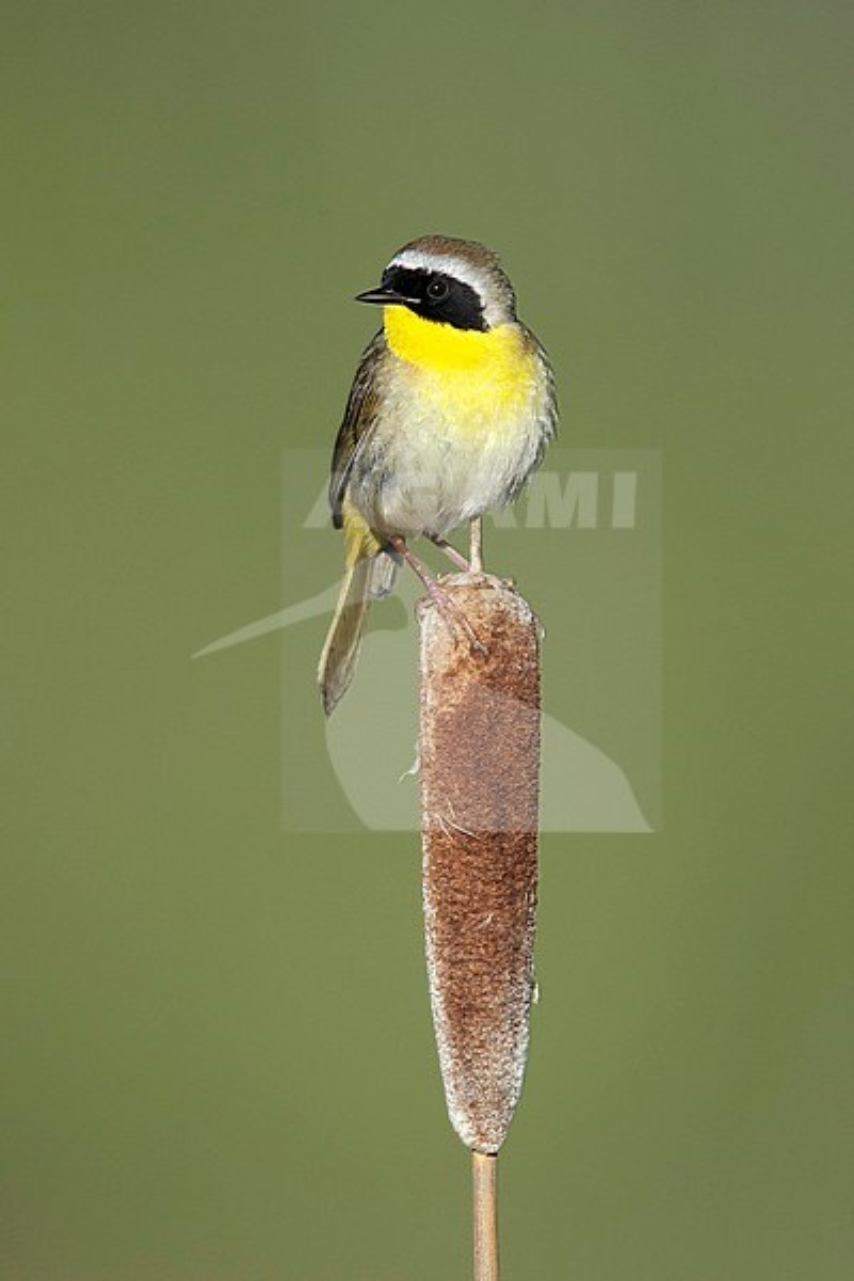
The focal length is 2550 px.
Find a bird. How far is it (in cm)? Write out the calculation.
Pixel: (430, 428)
Edges: (327, 714), (485, 248)
Apparent span = sqrt((485 - 327)^2 + (714 - 248)^2) = 492 px
Real span ≈ 11.0 cm
Distance = focal length * real span / apparent span = 2550 * 11.0 / 492 = 57.0 cm
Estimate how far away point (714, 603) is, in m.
0.653
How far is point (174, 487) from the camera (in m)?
0.656
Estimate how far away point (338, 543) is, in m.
0.589
